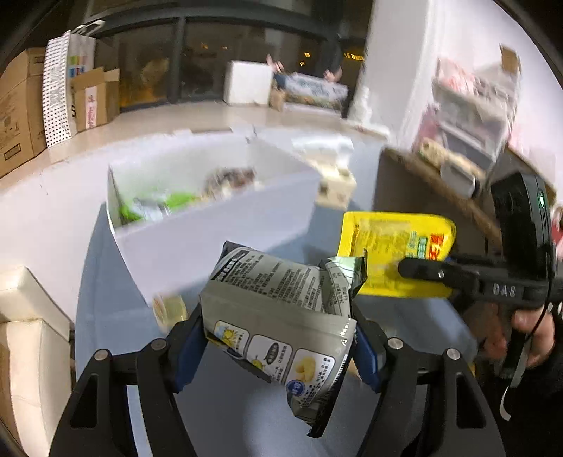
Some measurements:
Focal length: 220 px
In camera coordinates, the spot at pixel (288, 204) has a depth of 29.8 centimeters.
The z-distance from the camera to the white box at (218, 229) is 23.8 centimeters.
The estimated depth of the grey packet at (282, 309) from the camera is 9.2 centimeters.
